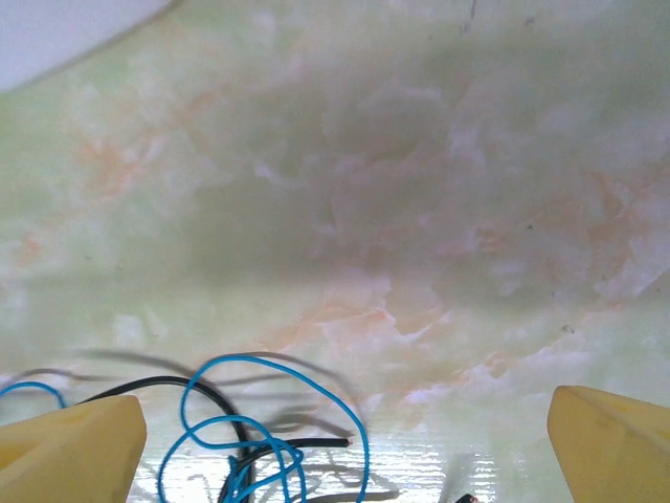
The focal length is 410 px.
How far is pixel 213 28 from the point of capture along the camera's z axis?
16.9 cm

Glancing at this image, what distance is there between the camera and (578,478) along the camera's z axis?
0.083 m

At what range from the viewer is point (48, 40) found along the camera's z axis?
5.83 inches

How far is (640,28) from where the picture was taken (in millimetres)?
157

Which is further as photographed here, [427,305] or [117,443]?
[427,305]

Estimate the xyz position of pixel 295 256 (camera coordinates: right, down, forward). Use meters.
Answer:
(-0.017, 0.002, 0.166)

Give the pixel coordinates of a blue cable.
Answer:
[327, 394]

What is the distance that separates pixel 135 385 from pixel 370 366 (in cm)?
9.7

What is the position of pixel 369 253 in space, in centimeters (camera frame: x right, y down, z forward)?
(1.2, 0.0, 16.4)

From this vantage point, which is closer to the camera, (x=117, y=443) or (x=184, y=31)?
(x=117, y=443)

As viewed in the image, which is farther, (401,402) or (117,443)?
(401,402)

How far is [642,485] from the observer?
0.217 ft

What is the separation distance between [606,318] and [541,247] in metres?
0.037

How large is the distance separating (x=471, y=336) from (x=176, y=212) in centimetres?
13.0

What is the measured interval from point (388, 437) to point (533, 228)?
10.0cm

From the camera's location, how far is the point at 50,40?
5.86 inches

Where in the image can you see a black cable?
(217, 397)

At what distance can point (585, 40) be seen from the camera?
0.158 metres

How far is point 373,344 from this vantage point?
16.3 centimetres
